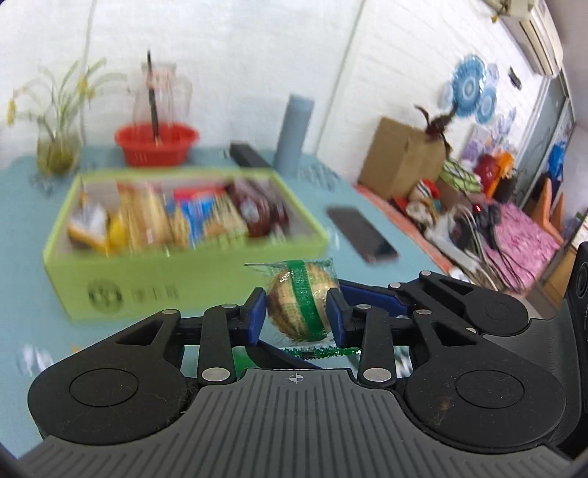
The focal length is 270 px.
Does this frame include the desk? yes
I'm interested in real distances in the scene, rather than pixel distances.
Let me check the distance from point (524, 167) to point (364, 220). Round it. about 225 cm
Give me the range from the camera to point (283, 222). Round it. about 34 cm
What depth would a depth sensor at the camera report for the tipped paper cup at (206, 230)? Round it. no tipped paper cup visible
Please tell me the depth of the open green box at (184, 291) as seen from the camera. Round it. about 24 cm
